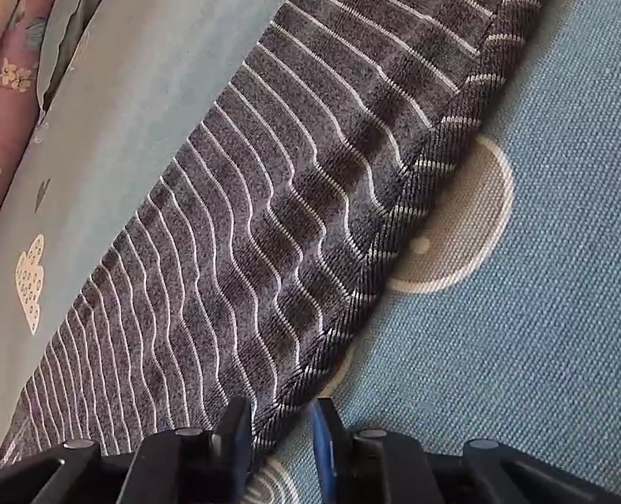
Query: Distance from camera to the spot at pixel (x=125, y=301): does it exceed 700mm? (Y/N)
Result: N
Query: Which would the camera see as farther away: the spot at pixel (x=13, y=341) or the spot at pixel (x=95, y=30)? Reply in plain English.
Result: That would be the spot at pixel (x=95, y=30).
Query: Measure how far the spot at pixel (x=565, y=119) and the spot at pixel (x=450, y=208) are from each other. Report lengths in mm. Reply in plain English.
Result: Somewhere around 48mm.
